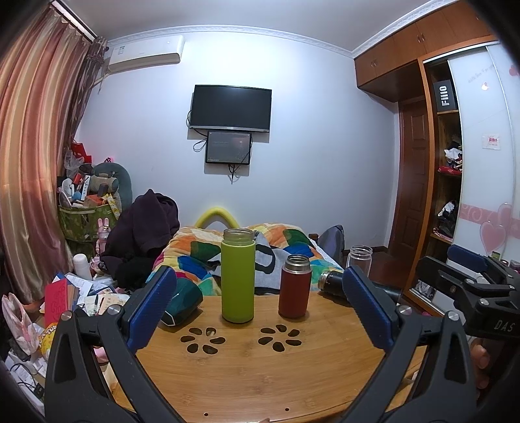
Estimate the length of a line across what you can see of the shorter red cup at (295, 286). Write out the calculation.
True size ≈ 6.0 cm
Edges: (279, 285), (310, 288)
Apparent size = √((310 - 279)² + (288 - 285)²) = 31 px
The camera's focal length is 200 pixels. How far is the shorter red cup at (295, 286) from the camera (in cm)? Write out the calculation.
Depth = focal length × true size / apparent size = 200 × 6.0 / 31 = 38.7 cm
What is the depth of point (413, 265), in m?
1.239
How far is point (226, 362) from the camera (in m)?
0.238
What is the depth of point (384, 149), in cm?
210.8
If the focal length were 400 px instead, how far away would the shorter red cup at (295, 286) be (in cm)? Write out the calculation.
Depth = focal length × true size / apparent size = 400 × 6.0 / 31 = 77.4 cm
